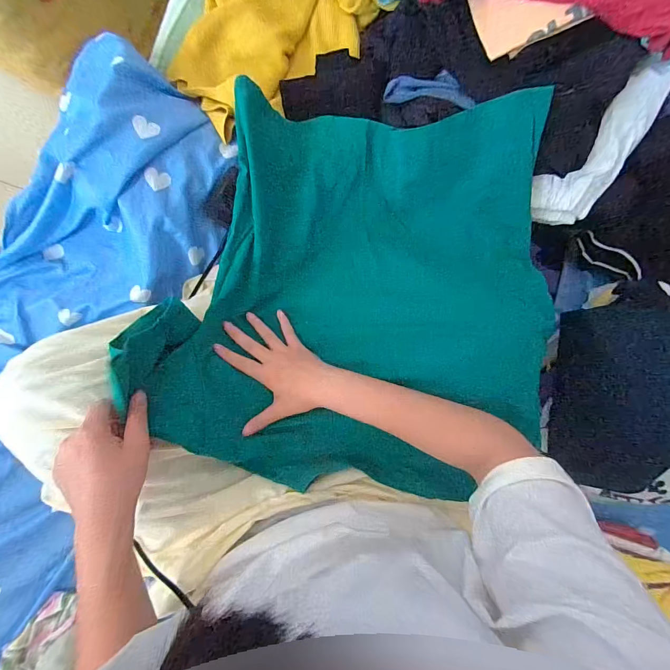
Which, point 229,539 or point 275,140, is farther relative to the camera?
point 275,140

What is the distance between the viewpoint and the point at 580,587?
0.220m

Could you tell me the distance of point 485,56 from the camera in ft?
1.395

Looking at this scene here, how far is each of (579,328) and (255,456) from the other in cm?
54.0

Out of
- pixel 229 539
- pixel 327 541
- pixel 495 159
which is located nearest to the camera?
pixel 327 541

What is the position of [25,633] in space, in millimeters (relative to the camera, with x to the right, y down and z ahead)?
(-457, 442, 503)

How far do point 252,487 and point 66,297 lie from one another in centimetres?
37.8

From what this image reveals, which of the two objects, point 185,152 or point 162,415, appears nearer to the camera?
point 162,415

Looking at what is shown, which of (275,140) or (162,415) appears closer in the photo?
(162,415)

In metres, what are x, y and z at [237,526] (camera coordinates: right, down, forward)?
(-0.118, 0.232, 0.412)

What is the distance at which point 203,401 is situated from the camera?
0.415m

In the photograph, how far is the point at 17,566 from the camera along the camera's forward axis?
51.3 cm

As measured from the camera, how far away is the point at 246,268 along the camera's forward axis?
0.466 metres

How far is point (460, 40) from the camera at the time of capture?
44.7 cm

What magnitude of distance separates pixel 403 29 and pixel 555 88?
0.235 metres

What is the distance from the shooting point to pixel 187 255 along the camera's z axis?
500mm

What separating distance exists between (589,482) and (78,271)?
82.3cm

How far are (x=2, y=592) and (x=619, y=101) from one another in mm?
1074

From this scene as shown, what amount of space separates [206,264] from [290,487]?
0.346 m

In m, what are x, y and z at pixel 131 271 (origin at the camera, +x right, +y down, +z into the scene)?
(-0.286, -0.090, 0.479)

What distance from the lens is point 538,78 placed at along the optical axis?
0.403m

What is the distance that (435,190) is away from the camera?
0.487m

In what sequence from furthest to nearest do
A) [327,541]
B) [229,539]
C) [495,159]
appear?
[495,159]
[229,539]
[327,541]
